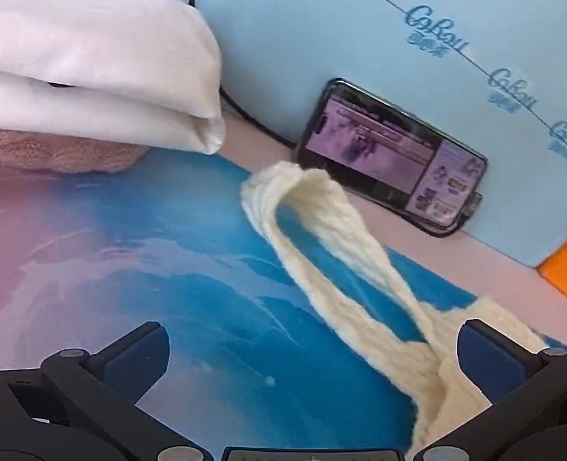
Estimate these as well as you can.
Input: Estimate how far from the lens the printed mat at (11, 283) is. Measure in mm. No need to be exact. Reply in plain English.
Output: 156 mm from the camera.
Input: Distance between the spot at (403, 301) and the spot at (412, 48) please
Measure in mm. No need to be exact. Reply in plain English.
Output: My estimate is 182 mm.
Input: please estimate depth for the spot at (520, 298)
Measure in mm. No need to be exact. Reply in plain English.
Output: I'd estimate 399 mm.
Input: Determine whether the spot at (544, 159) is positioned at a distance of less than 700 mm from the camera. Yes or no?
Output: yes
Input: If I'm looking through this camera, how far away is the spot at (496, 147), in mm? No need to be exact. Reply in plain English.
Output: Its depth is about 356 mm.
